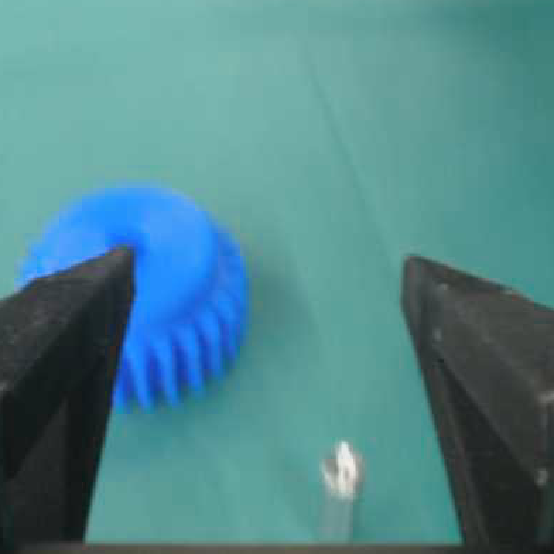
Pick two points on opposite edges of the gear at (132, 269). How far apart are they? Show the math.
Real span ~ 8.1 cm
Edges: (76, 201), (220, 377)
Span in pixels = sqrt((220 - 76)**2 + (377 - 201)**2) = 227 px
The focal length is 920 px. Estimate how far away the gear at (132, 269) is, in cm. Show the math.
Depth = focal length * real span / span in pixels = 920 * 8.1 / 227 = 32.8 cm
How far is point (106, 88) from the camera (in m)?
0.440
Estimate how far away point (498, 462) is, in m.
0.123
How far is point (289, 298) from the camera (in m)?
0.350
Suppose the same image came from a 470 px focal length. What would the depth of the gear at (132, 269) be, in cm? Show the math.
Depth = focal length * real span / span in pixels = 470 * 8.1 / 227 = 16.8 cm
